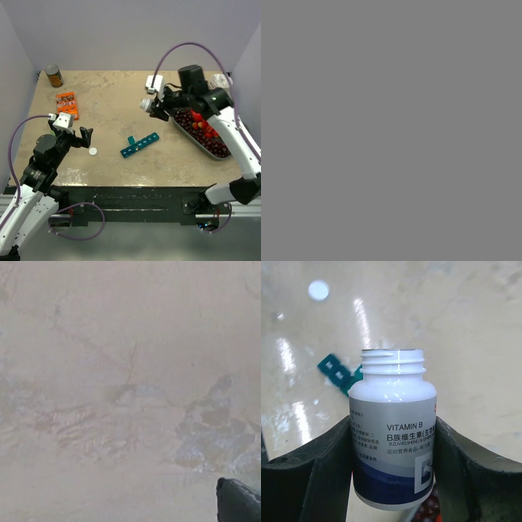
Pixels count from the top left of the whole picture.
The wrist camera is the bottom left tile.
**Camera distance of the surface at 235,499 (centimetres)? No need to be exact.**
Approx. 13 cm

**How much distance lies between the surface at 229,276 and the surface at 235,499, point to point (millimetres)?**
Approx. 476 mm

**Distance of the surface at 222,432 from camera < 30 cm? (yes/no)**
No

